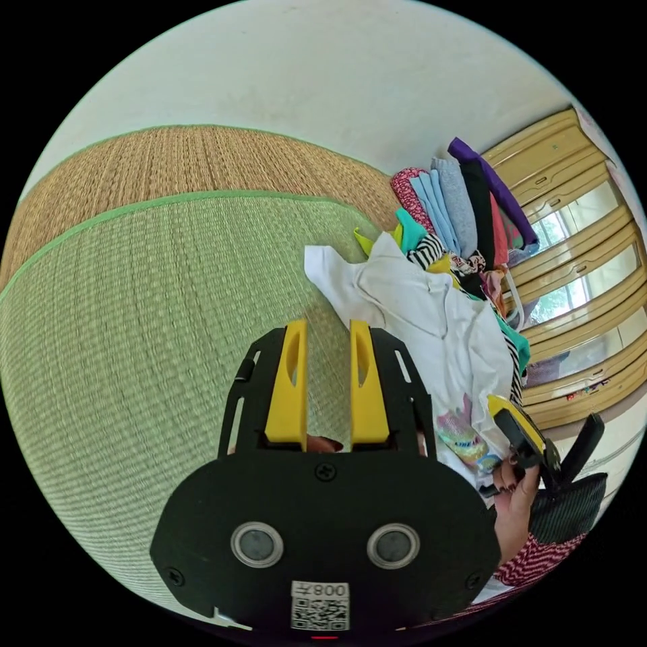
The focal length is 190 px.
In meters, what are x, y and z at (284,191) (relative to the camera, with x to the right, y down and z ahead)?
(-0.072, -0.237, 0.270)

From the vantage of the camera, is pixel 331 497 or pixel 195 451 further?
pixel 195 451

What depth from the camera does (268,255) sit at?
0.22 metres

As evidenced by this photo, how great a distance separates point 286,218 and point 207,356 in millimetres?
221

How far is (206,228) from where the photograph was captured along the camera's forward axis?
18.0 cm

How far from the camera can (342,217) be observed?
1.079 feet

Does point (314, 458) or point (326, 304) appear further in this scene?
point (326, 304)

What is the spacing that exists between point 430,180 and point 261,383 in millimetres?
789

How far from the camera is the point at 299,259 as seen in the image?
0.798 feet

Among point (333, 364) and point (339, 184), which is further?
point (339, 184)

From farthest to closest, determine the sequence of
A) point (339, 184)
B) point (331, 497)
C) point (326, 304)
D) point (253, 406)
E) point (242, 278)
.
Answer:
point (339, 184)
point (326, 304)
point (242, 278)
point (253, 406)
point (331, 497)

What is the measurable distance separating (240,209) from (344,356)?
247mm

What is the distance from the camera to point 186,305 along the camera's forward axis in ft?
0.50

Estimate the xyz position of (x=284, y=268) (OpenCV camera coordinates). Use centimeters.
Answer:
(-5.2, -7.7, 22.7)

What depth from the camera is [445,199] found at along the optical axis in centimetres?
48.2

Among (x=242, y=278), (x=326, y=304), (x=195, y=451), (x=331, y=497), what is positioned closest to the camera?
(x=331, y=497)

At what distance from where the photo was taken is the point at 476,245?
49.2 centimetres

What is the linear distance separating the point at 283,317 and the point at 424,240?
0.854 feet

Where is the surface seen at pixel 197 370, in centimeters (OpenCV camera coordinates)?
(-11.7, 3.7, 14.5)

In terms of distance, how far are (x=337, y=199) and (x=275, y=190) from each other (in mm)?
149

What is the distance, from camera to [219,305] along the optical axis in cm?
17.2

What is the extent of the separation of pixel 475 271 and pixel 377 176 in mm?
500

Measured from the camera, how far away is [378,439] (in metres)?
0.06
